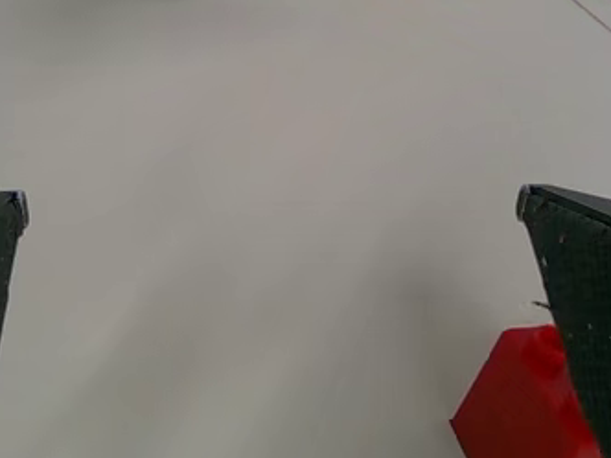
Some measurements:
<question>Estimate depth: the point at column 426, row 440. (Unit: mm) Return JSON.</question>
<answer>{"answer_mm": 196}</answer>
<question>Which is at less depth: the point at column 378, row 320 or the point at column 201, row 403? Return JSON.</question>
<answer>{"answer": "point at column 201, row 403"}</answer>
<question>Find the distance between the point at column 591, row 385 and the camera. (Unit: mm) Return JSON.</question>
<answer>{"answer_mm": 91}</answer>
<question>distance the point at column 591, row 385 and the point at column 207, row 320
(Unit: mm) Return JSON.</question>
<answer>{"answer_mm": 133}</answer>
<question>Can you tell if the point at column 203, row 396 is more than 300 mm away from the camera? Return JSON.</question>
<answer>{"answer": false}</answer>
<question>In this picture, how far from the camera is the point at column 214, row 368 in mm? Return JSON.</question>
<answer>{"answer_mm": 198}</answer>
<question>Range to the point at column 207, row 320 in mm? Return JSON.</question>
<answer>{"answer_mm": 209}</answer>
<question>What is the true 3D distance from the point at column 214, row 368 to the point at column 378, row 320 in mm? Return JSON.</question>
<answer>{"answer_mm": 52}</answer>
